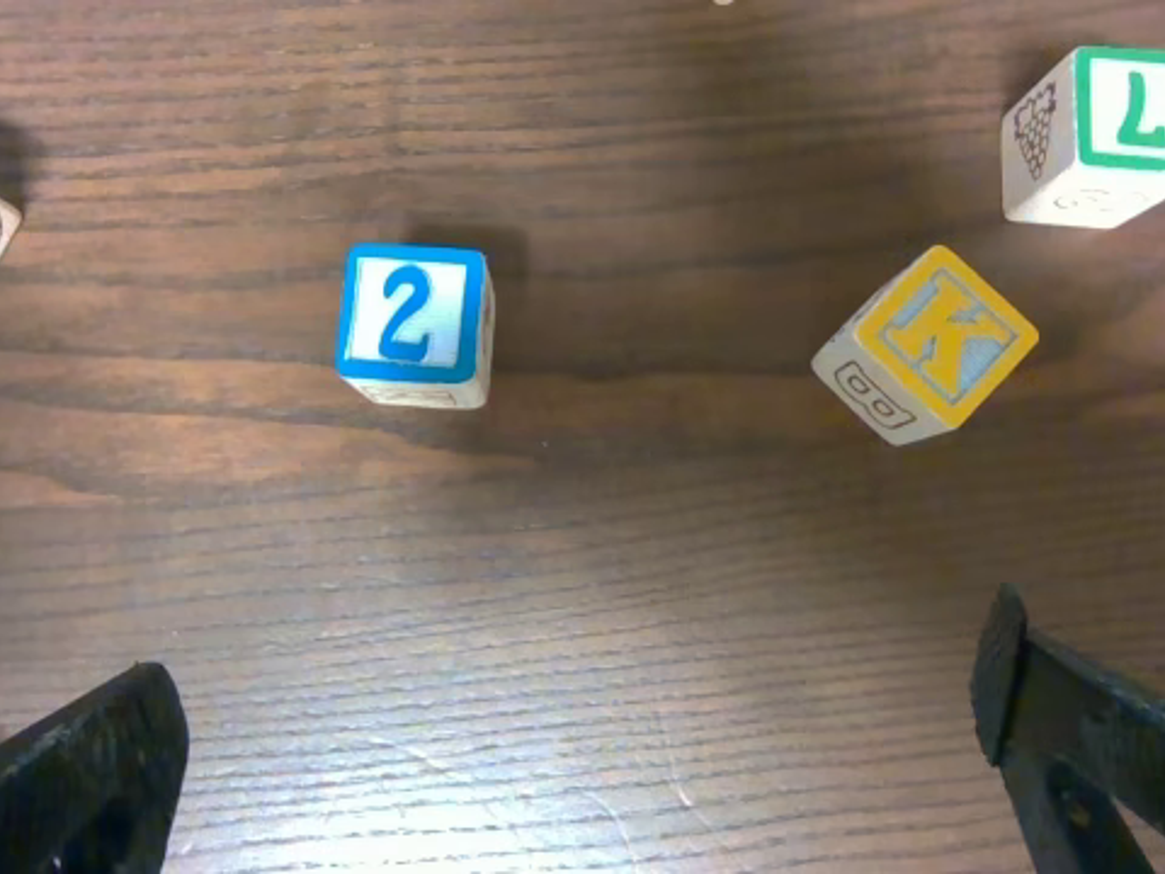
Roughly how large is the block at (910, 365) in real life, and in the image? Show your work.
True size ≈ 3.9 cm
Edges: (863, 416), (988, 284)
Size in pixels = sqrt((988 - 863)^2 + (416 - 284)^2) = 182 px
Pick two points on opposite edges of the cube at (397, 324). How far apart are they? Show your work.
True size ≈ 3.2 cm
Edges: (339, 320), (492, 332)
Size in pixels = sqrt((492 - 339)^2 + (332 - 320)^2) = 153 px
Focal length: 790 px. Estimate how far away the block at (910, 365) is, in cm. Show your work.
Distance from the camera = focal length * true size / size in pixels = 790 * 3.9 / 182 = 16.9 cm
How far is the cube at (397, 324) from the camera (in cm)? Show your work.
Distance from the camera = focal length * true size / size in pixels = 790 * 3.2 / 153 = 16.5 cm
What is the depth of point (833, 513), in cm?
19.3
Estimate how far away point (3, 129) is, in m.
0.204
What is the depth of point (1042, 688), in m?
0.083
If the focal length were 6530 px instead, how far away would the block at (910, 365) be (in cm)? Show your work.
Distance from the camera = focal length * true size / size in pixels = 6530 * 3.9 / 182 = 139.9 cm
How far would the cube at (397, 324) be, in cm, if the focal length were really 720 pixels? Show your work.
Distance from the camera = focal length * true size / size in pixels = 720 * 3.2 / 153 = 15.1 cm
